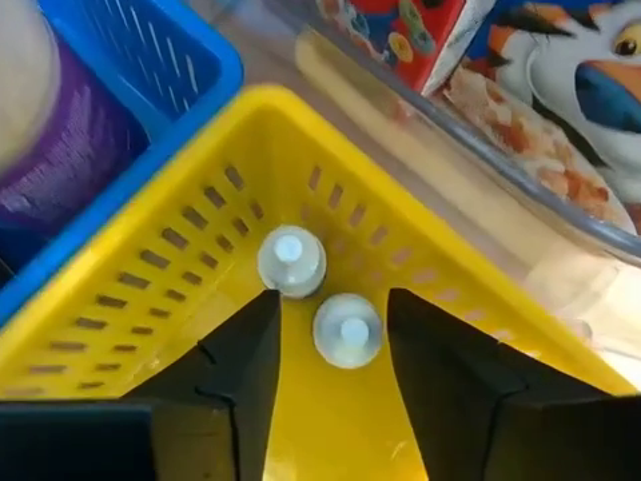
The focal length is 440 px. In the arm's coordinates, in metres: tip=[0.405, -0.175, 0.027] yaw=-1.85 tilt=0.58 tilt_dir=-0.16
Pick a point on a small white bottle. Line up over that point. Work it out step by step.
Small white bottle: at (347, 322)
Spot straight below the gripper: (345, 312)
Gap right in the picture ≈ 0.001 m
Gap up in the picture ≈ -0.003 m
Picture right, in the arm's axes = (cos(yaw), sin(yaw)) = (cos(-1.85), sin(-1.85)) = (-0.276, -0.961)
Picture up, in the arm's axes = (-sin(yaw), cos(yaw)) = (0.961, -0.276)
Move = gap right * picture right + gap up * picture up = 0.001 * (-0.276, -0.961) + (-0.003) * (0.961, -0.276) = (-0.003, 0.000) m
New position = tip + move = (0.405, -0.175) + (-0.003, 0.000) = (0.402, -0.175) m
Distance to move = sqrt((-0.003)^2 + 0.000^2) = 0.003 m
Lined up before the move (within 0.02 m)? 0.003 < 0.02, so yes
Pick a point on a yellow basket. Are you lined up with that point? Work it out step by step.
Yellow basket: at (333, 195)
Spot straight below the gripper: (345, 312)
Gap right in the picture ≈ -0.002 m
Gap up in the picture ≈ 0.026 m
Picture right, in the arm's axes = (cos(yaw), sin(yaw)) = (cos(-1.85), sin(-1.85)) = (-0.276, -0.961)
Picture up, in the arm's axes = (-sin(yaw), cos(yaw)) = (0.961, -0.276)
Move = gap right * picture right + gap up * picture up = -0.002 * (-0.276, -0.961) + 0.026 * (0.961, -0.276) = (0.026, -0.005) m
New position = tip + move = (0.405, -0.175) + (0.026, -0.005) = (0.431, -0.180) m
Distance to move = sqrt(0.026^2 + (-0.005)^2) = 0.026 m
Lined up (within 0.02 m)? 0.026 >= 0.02, so no
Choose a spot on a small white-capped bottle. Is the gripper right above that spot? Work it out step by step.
Small white-capped bottle: at (291, 255)
Spot straight below the gripper: (345, 312)
Gap right in the picture ≈ -0.013 m
Gap up in the picture ≈ 0.013 m
Picture right, in the arm's axes = (cos(yaw), sin(yaw)) = (cos(-1.85), sin(-1.85)) = (-0.276, -0.961)
Picture up, in the arm's axes = (-sin(yaw), cos(yaw)) = (0.961, -0.276)
Move = gap right * picture right + gap up * picture up = -0.013 * (-0.276, -0.961) + 0.013 * (0.961, -0.276) = (0.016, 0.009) m
New position = tip + move = (0.405, -0.175) + (0.016, 0.009) = (0.421, -0.166) m
Distance to move = sqrt(0.016^2 + 0.009^2) = 0.018 m
Lined up (within 0.02 m)? 0.018 < 0.02, so yes
